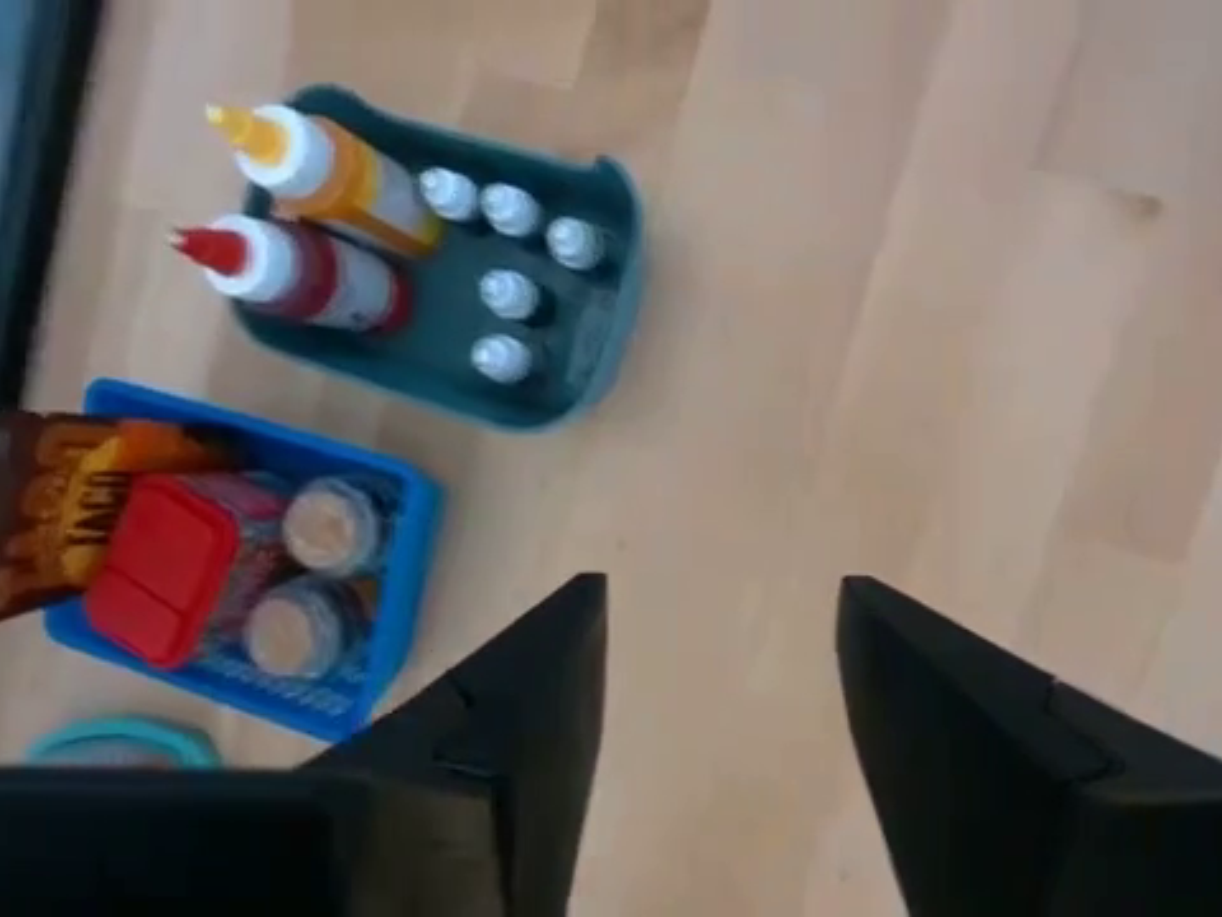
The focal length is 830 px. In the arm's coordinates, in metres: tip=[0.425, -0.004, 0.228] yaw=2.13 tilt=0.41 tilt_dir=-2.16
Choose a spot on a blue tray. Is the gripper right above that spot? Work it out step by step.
Blue tray: at (395, 612)
Spot straight below the gripper: (772, 526)
Error right in the image: about -0.147 m
Error up in the image: about -0.033 m
Image right, in the arm's axes = (cos(yaw), sin(yaw)) = (cos(2.13), sin(2.13)) = (-0.531, 0.848)
Image up, in the arm's axes = (-sin(yaw), cos(yaw)) = (-0.848, -0.531)
Move = error right * image right + error up * image up = -0.147 * (-0.531, 0.848) + (-0.033) * (-0.848, -0.531) = (0.106, -0.107) m
Goal = tip + move = (0.425, -0.004) + (0.106, -0.107) = (0.531, -0.111) m
Length of the move = sqrt(0.106^2 + (-0.107)^2) = 0.151 m
Lined up (within 0.02 m)? 0.151 >= 0.02, so no
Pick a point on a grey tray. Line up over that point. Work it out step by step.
Grey tray: at (589, 284)
Spot straight below the gripper: (772, 526)
Error right in the image: about -0.075 m
Error up in the image: about 0.101 m
Image right, in the arm's axes = (cos(yaw), sin(yaw)) = (cos(2.13), sin(2.13)) = (-0.531, 0.848)
Image up, in the arm's axes = (-sin(yaw), cos(yaw)) = (-0.848, -0.531)
Move = error right * image right + error up * image up = -0.075 * (-0.531, 0.848) + 0.101 * (-0.848, -0.531) = (-0.046, -0.117) m
Goal = tip + move = (0.425, -0.004) + (-0.046, -0.117) = (0.379, -0.121) m
Length of the move = sqrt((-0.046)^2 + (-0.117)^2) = 0.126 m
Already lined up (within 0.02 m)? 0.126 >= 0.02, so no
